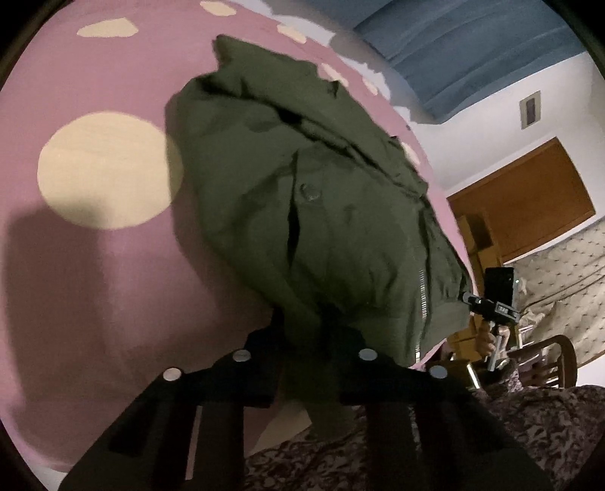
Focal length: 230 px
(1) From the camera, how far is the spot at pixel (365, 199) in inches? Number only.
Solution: 6.8
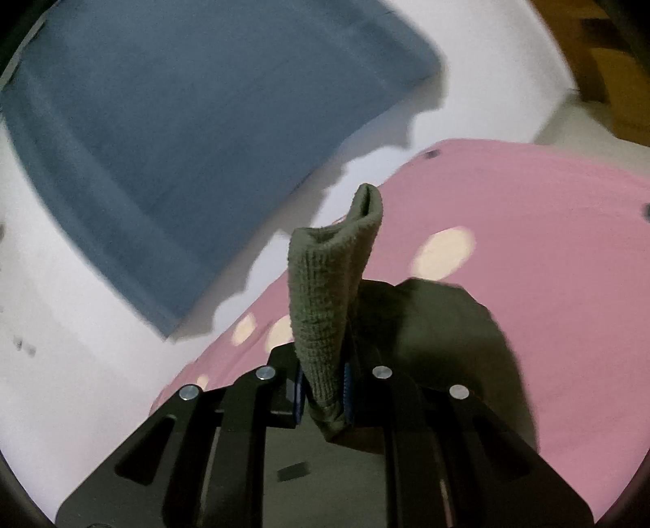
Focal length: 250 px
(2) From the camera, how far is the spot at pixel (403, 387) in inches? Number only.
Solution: 2.8
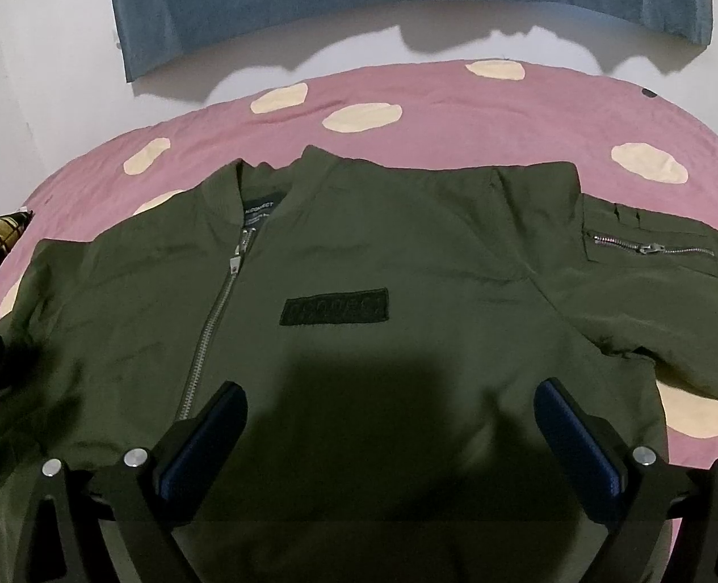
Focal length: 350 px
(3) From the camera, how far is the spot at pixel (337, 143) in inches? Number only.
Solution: 15.2
